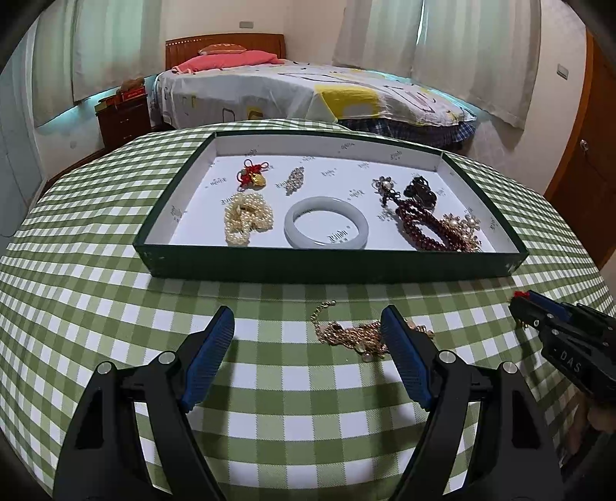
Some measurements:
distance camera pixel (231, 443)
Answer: 3.3in
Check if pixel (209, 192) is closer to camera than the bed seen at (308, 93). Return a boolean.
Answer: True
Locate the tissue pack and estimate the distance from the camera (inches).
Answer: This image doesn't seem to have a tissue pack in it.
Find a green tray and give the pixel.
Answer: (331, 266)
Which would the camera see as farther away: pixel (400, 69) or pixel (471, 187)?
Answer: Pixel (400, 69)
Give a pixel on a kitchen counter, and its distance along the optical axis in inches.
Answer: This photo doesn't show any kitchen counter.
